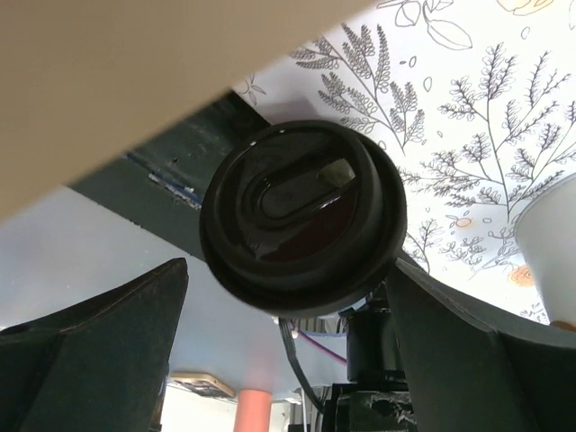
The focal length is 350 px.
is the surface at <265, 149> nearer to camera compared to the surface at <79, 267>
Reply YES or NO. -> YES
Let me know the depth of the surface at <289, 391>. [millimetres] -> 650 millimetres
The surface at <361, 94> — depth, in millimetres? -> 156 millimetres
